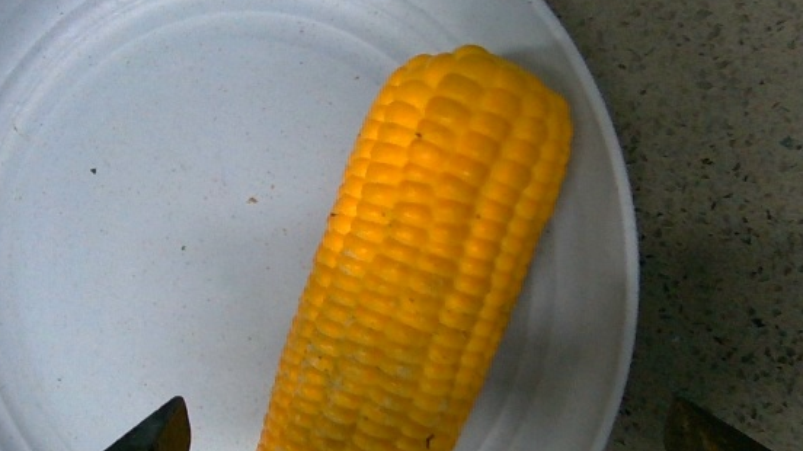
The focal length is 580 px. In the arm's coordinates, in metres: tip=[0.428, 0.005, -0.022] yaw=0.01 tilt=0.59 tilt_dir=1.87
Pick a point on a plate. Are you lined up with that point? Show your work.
Plate: pixel (137, 101)
Where the gripper would land: (424, 394)
Gap right in the image ~ -0.092 m
Gap up in the image ~ 0.079 m
Image right, in the arm's axes = (cos(yaw), sin(yaw)) = (cos(0.01), sin(0.01)) = (1.000, 0.010)
Image up, in the arm's axes = (-sin(yaw), cos(yaw)) = (-0.010, 1.000)
Move = gap right * image right + gap up * image up = -0.092 * (1.000, 0.010) + 0.079 * (-0.010, 1.000) = (-0.093, 0.078) m
Goal = tip + move = (0.428, 0.005) + (-0.093, 0.078) = (0.335, 0.083) m
Length of the move = sqrt((-0.093)**2 + 0.078**2) = 0.121 m
Lined up (within 0.02 m)? 0.121 >= 0.02, so no
